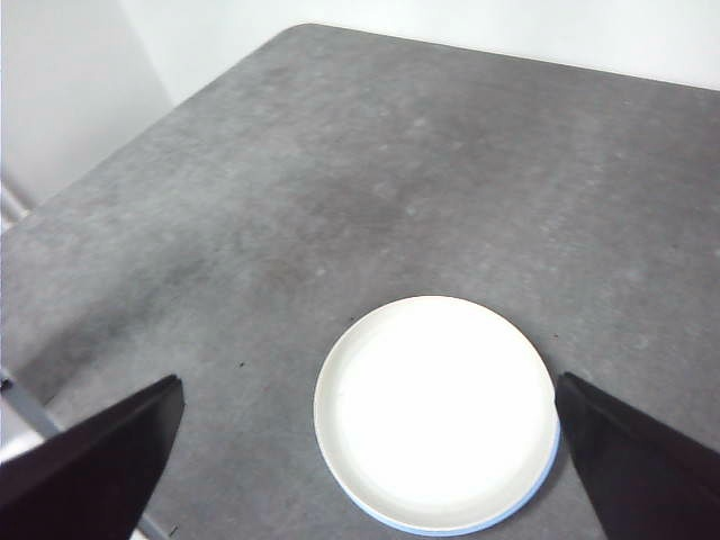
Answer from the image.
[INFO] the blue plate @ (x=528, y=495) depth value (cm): 38
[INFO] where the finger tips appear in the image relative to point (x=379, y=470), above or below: above
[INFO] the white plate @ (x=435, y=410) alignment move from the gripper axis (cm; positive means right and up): [+6, -21]
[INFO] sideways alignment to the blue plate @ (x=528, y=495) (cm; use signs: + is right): +12
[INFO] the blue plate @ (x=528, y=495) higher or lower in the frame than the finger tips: lower
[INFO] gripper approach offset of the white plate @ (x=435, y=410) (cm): 27
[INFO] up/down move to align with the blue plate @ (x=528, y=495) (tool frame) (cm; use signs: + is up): -22
